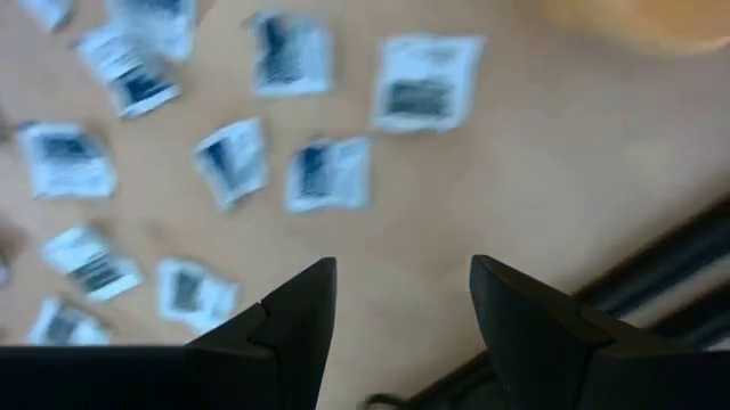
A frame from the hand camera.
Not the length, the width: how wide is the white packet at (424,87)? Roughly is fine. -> roughly 5 cm
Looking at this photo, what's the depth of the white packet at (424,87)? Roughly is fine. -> roughly 21 cm
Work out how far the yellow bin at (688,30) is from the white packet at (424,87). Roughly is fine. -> roughly 11 cm
